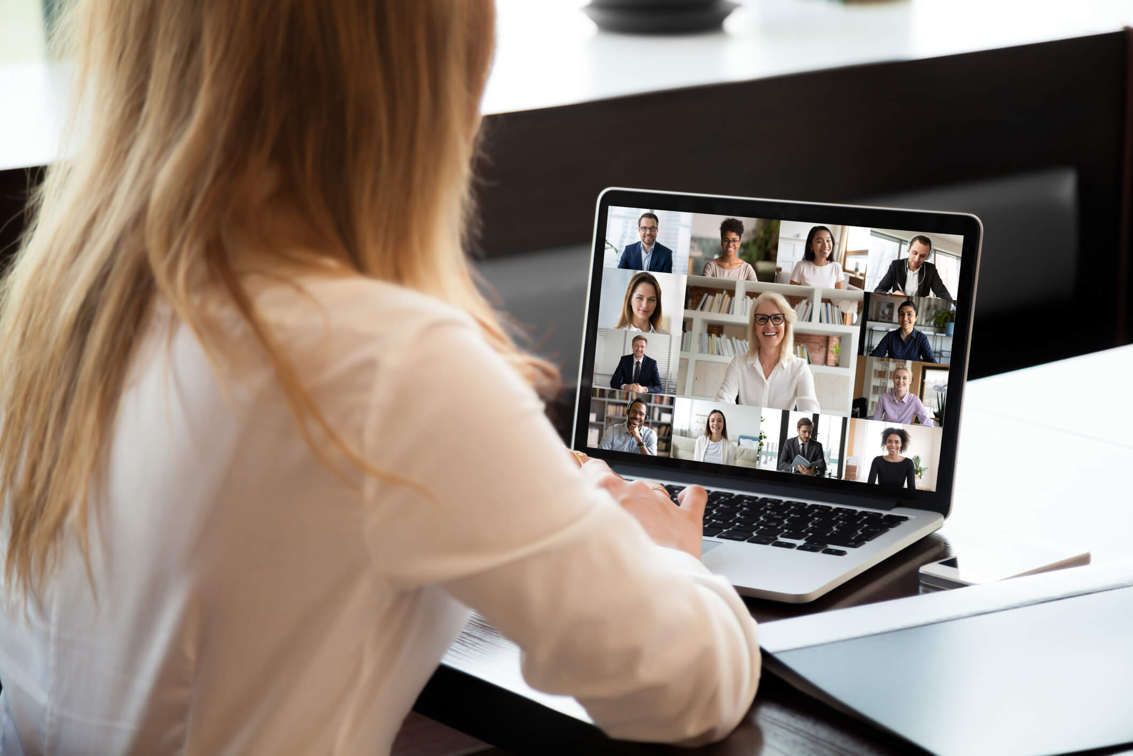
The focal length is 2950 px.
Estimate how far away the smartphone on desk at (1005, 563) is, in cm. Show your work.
Edges: (921, 582), (1088, 551)
True size ≈ 11.9 cm
Size in pixels = √((1088 − 921)² + (582 − 551)²) = 170 px
Depth = focal length × true size / size in pixels = 2950 × 11.9 / 170 = 206.5 cm
